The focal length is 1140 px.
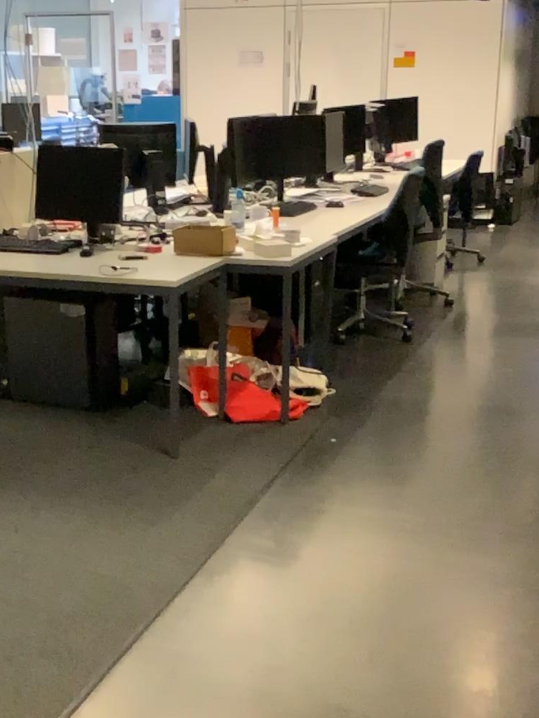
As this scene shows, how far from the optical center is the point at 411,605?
10.9 feet

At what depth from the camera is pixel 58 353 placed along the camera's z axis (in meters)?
4.96

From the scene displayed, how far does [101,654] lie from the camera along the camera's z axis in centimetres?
300

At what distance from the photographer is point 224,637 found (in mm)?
3124

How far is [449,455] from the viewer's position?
4643 millimetres

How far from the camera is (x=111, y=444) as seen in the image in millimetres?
4648

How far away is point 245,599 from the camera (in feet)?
11.0

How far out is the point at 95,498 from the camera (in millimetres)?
4090

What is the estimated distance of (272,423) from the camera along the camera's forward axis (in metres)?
4.94
